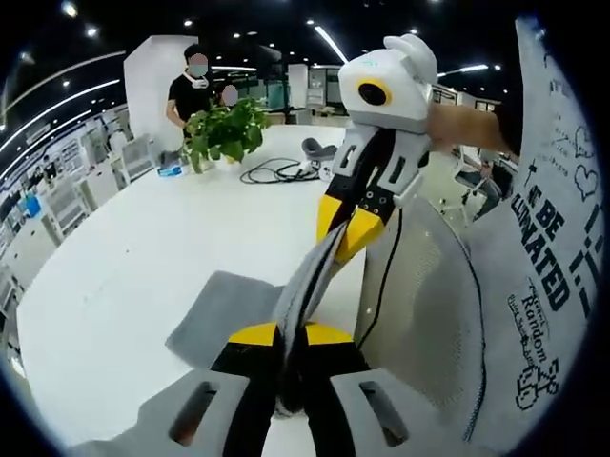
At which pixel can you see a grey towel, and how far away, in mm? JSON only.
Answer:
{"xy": [224, 314], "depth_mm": 304}

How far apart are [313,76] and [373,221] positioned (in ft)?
22.21

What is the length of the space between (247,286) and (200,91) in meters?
1.68

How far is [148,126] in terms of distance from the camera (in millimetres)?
2119

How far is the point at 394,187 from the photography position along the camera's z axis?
0.475ft

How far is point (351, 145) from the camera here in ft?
0.58

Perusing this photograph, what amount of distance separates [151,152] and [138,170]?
1.103 ft

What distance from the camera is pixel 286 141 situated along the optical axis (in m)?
1.18

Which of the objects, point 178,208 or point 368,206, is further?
point 178,208

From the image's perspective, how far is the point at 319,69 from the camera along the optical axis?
470.8cm

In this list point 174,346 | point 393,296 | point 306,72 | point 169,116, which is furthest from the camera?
point 306,72

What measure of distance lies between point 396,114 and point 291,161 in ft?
2.52

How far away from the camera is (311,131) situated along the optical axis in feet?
4.66

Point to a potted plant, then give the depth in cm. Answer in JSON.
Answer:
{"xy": [224, 133], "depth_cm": 64.3}

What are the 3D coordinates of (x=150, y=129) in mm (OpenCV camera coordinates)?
(-2239, -1538, 2143)

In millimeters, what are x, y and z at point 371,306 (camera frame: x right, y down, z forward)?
(126, 129, 321)

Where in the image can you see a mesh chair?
(419,305)

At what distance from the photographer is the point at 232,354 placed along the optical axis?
7.2cm

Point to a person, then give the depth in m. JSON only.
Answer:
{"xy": [195, 86], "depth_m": 1.167}

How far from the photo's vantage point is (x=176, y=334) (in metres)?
0.27

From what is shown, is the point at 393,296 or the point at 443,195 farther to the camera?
the point at 443,195

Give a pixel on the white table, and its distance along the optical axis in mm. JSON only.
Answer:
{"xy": [143, 257], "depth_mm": 406}
